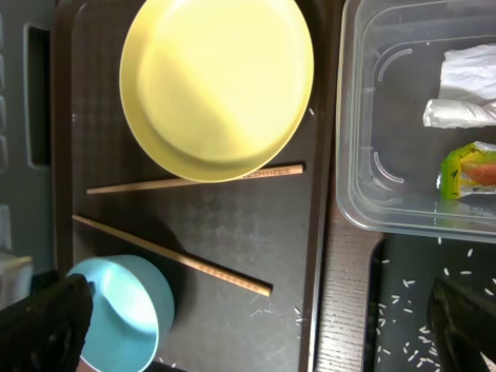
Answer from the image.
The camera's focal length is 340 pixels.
Using the camera on the wrist, should the hand be nudged up or down to point right at the round yellow plate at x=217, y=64? Tell me briefly.
Answer: Up, in the camera frame.
Does the extended centerline of the gripper come within 4 cm of the dark brown serving tray at x=248, y=223? Answer yes or no.
Answer: no
Operator check: the round yellow plate left or right of TCP? Answer in a sentence.
Answer: That's left.
What advance is still needed to bring the fingertips level with the round yellow plate? Tell me briefly.
Answer: The round yellow plate: 25.2 cm.
